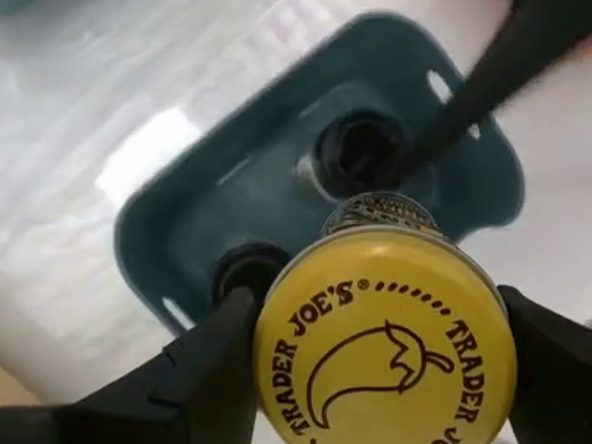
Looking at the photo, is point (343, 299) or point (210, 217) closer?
point (343, 299)

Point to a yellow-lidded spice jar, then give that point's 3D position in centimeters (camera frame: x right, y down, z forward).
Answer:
(383, 359), at (1.5, 2.4, 8.1)

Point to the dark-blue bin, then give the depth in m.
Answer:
(194, 229), 0.305 m

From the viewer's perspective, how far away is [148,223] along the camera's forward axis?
10.28 inches

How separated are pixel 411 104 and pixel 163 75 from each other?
0.524ft

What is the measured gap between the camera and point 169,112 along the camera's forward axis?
0.310m

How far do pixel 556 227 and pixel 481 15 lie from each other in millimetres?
172

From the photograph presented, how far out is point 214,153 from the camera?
0.872ft

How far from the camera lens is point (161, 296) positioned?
243 mm

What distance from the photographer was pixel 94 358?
1.007ft

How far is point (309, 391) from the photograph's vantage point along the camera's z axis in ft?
0.275

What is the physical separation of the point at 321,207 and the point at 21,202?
18.5 centimetres

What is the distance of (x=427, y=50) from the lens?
10.23 inches

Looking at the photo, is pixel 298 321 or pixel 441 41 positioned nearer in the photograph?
pixel 298 321

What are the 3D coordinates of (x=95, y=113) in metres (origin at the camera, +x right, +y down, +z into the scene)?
(-0.123, -0.067, 0.304)

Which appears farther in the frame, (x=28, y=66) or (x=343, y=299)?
(x=28, y=66)

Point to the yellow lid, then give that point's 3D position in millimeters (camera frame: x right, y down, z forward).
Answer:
[296,403], at (0, 33, 85)

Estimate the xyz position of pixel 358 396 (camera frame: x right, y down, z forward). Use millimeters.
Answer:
(11, 31, 83)

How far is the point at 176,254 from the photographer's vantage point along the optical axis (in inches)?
11.69
